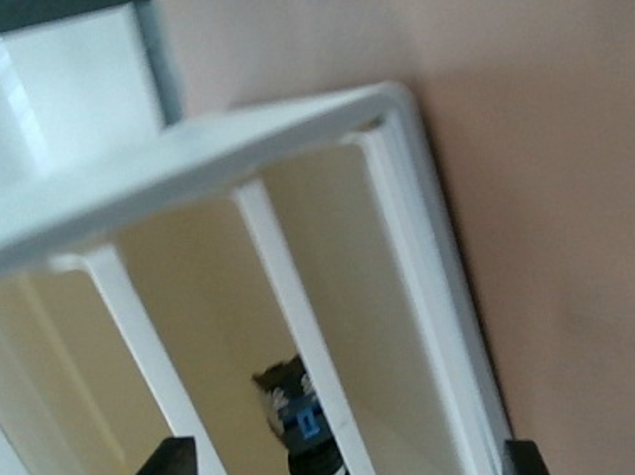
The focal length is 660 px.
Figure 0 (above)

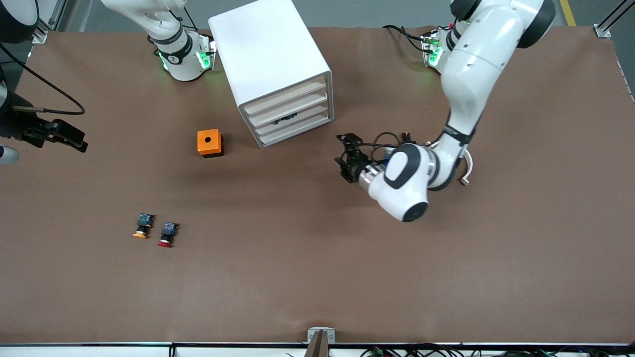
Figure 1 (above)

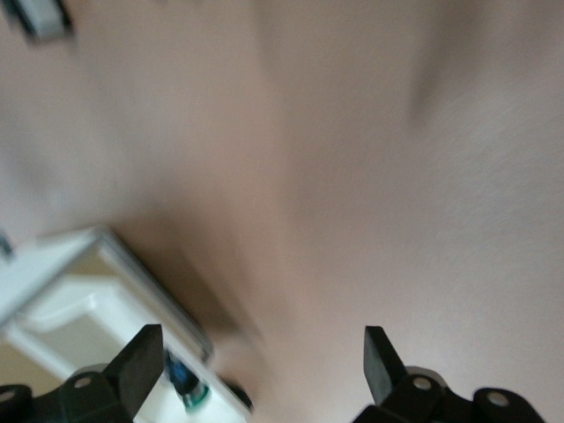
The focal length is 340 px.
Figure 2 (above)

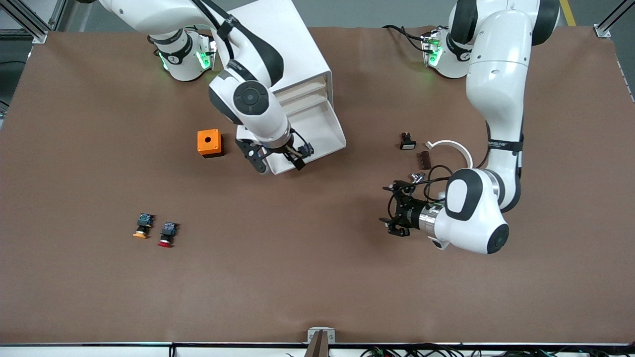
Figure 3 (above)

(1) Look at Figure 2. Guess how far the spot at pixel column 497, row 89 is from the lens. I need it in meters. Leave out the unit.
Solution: 0.169
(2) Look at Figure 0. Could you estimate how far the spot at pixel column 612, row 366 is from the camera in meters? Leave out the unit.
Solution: 0.263
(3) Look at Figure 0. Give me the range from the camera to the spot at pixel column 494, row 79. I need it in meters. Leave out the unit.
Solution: 0.261
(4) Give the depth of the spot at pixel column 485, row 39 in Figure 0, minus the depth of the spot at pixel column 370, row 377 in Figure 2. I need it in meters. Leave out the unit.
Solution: 0.119
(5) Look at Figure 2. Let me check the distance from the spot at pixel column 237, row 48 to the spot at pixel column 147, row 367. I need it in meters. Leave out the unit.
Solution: 0.189
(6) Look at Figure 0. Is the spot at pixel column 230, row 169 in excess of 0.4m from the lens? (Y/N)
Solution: N
